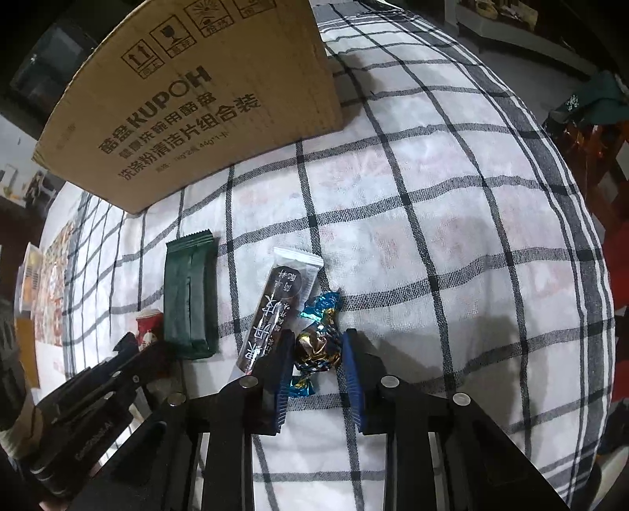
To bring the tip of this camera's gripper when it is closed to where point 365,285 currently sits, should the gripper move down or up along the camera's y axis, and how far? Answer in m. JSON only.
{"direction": "up", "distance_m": 0.028}

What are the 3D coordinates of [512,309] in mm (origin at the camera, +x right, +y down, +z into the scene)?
(111, 22, 105)

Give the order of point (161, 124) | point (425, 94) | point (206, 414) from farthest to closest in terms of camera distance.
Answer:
point (425, 94)
point (161, 124)
point (206, 414)

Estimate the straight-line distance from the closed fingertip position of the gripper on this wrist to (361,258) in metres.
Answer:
0.050

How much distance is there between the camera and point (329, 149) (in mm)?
158

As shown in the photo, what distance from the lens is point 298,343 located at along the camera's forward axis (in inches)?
4.53

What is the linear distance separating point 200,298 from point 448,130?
0.213 meters

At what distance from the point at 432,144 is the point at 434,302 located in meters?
0.107

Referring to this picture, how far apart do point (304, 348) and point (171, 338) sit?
10.5cm

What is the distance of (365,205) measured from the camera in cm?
14.2

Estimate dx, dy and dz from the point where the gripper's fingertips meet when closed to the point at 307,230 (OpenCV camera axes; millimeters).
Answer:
(-8, -62, 19)

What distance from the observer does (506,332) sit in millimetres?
103

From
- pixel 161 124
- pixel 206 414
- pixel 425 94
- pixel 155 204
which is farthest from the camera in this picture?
pixel 155 204

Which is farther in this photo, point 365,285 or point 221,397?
point 365,285

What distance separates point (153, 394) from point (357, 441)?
0.164 m

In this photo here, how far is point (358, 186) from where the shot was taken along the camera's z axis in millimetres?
146

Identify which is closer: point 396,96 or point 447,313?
point 447,313

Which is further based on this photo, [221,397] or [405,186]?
[405,186]

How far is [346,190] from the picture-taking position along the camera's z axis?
0.147m

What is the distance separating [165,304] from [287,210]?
11.5cm

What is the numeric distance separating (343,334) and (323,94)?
0.142 m

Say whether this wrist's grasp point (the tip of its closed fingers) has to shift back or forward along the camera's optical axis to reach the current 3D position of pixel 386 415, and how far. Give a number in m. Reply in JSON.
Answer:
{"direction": "back", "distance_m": 0.063}

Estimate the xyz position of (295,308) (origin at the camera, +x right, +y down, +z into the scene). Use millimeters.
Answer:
(-12, 20, 126)

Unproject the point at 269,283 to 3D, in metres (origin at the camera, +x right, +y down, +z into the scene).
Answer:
(-0.027, 0.007, 0.132)

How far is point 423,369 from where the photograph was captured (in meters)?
0.113

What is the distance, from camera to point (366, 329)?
12.6cm

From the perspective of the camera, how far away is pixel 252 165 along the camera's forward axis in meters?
0.173
